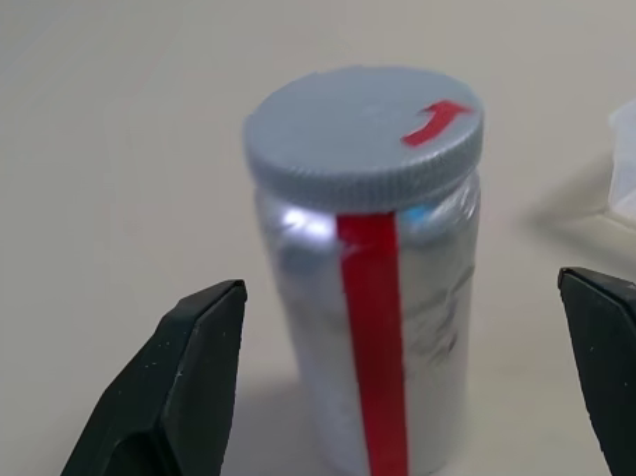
> Straight-line distance, pixel (211, 448) to pixel (568, 201)? Give it in inches. Reply in plain English.
Roughly 8.6 inches in a straight line.
> Find the distance between pixel (547, 401) and the camera. Give it in inches. Reply in plain English.
Around 7.0 inches.
> Depth estimate for pixel (502, 177), please. Give it in inches. Reply in plain English.
The depth is 10.9 inches.
> How far into the scene is pixel (151, 459), counting from the camera? Give it in inches. Reply in plain English.
I'd say 3.1 inches.
> Quick one: pixel (568, 201) or pixel (628, 443), which is farther out from the camera? Reply in plain English.
Pixel (568, 201) is further.
